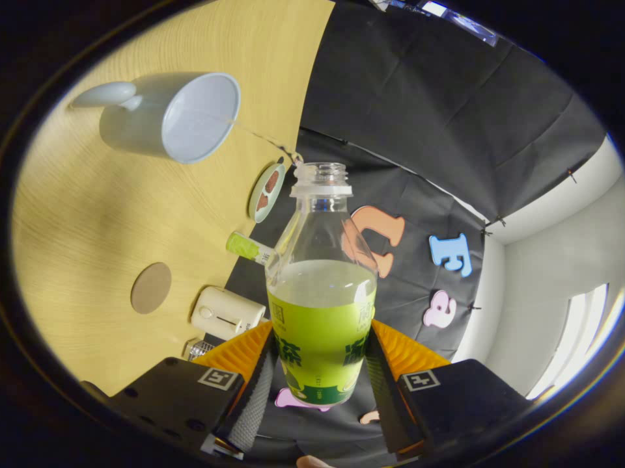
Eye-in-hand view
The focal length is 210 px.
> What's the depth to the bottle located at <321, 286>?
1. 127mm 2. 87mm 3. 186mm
2.
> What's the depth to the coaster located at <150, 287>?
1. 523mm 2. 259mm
2.
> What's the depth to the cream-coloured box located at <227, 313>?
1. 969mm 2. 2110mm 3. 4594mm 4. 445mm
4.
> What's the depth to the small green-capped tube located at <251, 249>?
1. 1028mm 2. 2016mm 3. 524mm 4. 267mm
3.
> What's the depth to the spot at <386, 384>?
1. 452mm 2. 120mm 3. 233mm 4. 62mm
4.
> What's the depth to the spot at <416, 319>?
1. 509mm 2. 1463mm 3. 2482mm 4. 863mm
4.
